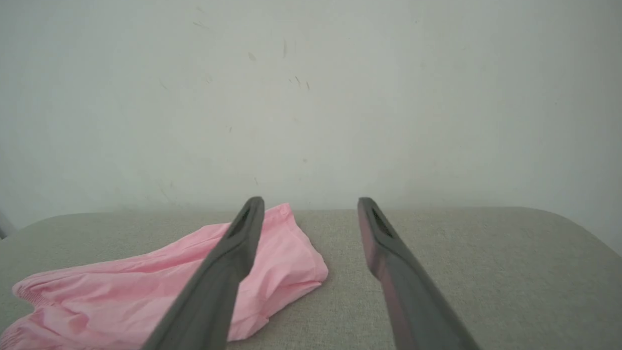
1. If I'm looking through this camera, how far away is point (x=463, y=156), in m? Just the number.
0.485
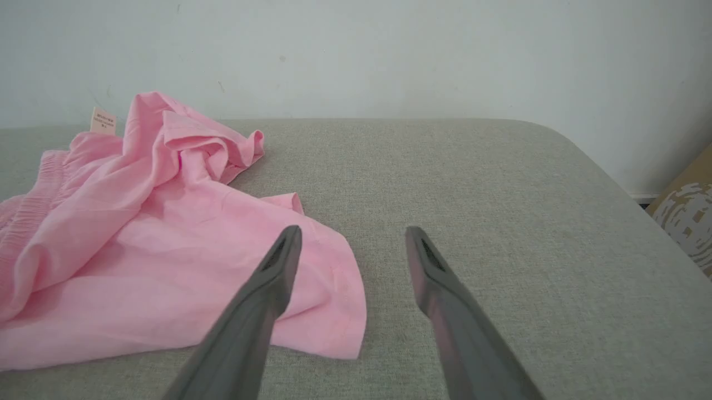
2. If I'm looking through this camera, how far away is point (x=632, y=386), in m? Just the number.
0.154
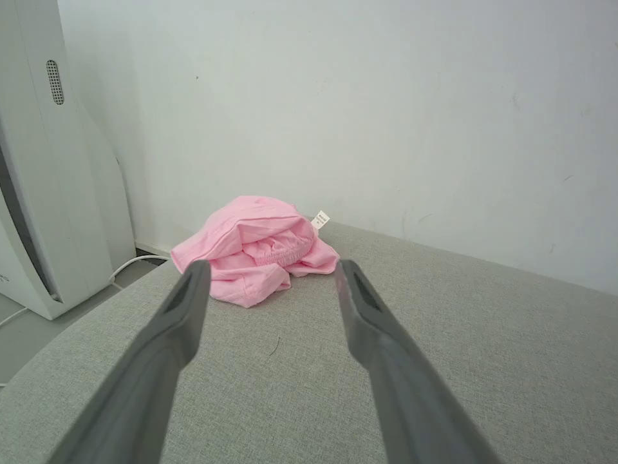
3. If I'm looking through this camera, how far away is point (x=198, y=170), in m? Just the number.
0.834
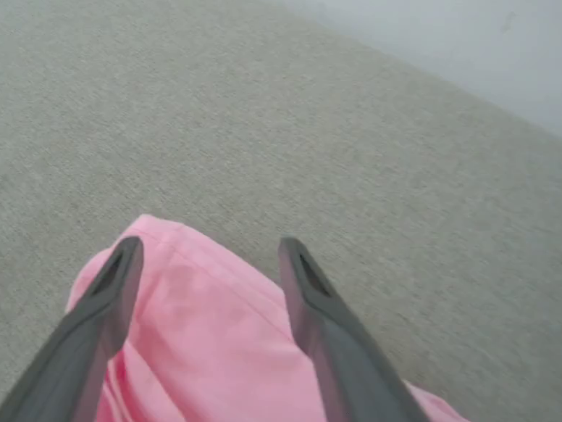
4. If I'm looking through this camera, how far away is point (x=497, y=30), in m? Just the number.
0.386
